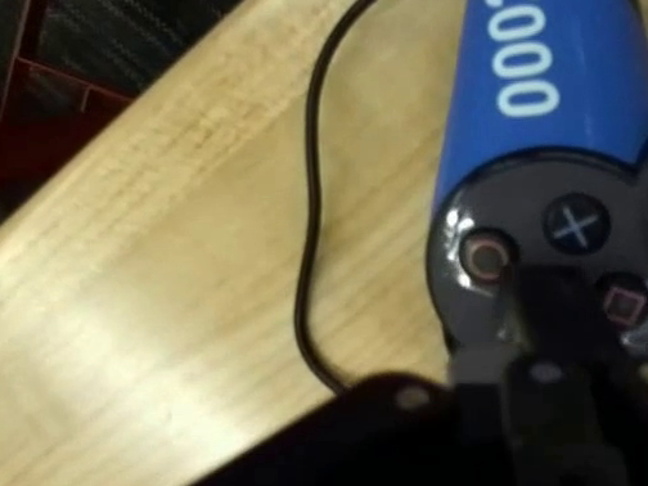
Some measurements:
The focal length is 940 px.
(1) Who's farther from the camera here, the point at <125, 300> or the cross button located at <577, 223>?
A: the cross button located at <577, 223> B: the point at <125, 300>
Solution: B
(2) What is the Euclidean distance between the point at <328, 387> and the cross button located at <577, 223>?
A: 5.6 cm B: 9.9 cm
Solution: B
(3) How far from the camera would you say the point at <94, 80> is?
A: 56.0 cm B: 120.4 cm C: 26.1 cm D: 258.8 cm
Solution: B
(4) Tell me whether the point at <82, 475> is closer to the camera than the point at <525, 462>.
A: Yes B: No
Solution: B
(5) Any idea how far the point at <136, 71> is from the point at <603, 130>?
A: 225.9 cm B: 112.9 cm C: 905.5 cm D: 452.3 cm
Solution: B
